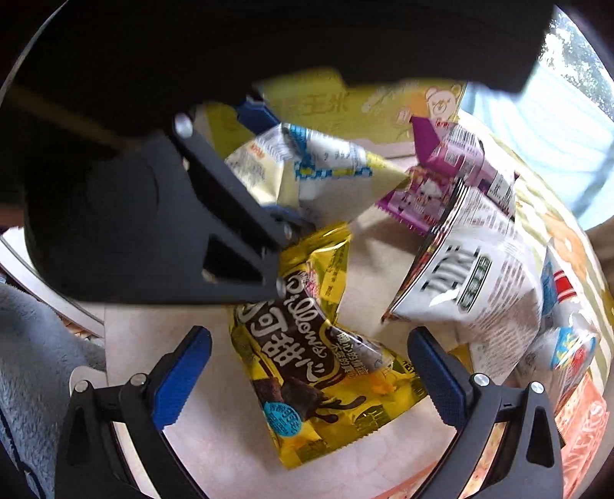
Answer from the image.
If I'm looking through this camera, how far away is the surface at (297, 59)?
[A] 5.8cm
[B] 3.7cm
[B]
